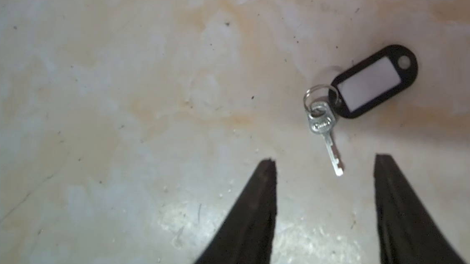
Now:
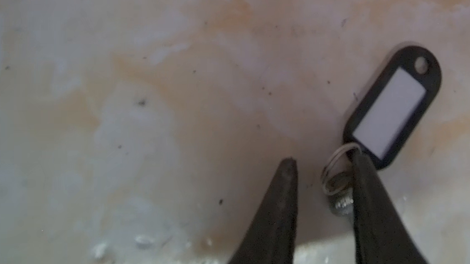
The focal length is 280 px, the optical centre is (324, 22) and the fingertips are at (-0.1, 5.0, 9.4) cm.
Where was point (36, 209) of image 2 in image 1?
[166, 63]
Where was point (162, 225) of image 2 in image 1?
[219, 97]
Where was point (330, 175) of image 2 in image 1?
[312, 98]
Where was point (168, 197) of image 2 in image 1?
[226, 83]
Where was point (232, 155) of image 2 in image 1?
[266, 72]
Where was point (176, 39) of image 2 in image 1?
out of view
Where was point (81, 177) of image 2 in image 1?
[189, 54]
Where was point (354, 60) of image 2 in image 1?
[358, 37]
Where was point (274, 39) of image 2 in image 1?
[308, 8]
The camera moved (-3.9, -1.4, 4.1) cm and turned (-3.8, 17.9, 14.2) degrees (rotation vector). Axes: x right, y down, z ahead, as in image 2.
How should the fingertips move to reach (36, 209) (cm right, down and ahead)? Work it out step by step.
In image 1: (166, 63)
Lens distortion: small, but non-square pixels can throw off triangulation
Estimated depth: about 8.4 cm
Right of the camera: about -8.6 cm
Down from the camera: about 5.3 cm
Offset = (right, down, depth) - fingertips = (-8.6, 5.3, 8.4) - (-0.1, 5.0, 9.4) = (-8.5, 0.3, -1.0) cm
If I closed now, would that point be between the fingertips? no
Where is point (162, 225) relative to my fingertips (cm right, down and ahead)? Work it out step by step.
In image 1: (219, 97)
Lens distortion: small
With the camera's turn undone = (219, 97) rotated by (3.8, -17.9, -14.2) degrees = (131, 128)
Disparity in y = 128 - 225 = -97 px
Pixels from centre = 128 - 22 = 106 px
Depth = (focal length * move down - pixels from centre * move ahead) / disparity = (280 * (-1.4) - 106 * 4.1) / (-97) = (-392 - 434.6) / (-97) = -826.6 / (-97) = 8.5 cm
Right of the camera: about -4.9 cm
Down from the camera: about 5.8 cm
Offset = (right, down, depth) - fingertips = (-4.9, 5.8, 8.5) - (-0.1, 5.0, 9.4) = (-4.8, 0.8, -0.9) cm
If I closed now, would that point be between the fingertips? maybe
